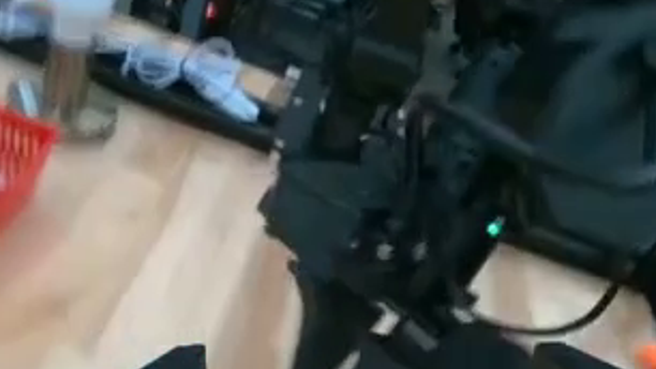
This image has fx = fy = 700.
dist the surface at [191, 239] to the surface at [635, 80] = 39.7 cm
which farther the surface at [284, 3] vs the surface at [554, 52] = the surface at [284, 3]
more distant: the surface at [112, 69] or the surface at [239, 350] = the surface at [112, 69]
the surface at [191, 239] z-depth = 55.8 cm
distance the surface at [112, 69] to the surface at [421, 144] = 49.9 cm
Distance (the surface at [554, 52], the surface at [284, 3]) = 289.5 cm
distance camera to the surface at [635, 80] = 23.0 cm
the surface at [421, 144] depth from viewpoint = 28.8 cm
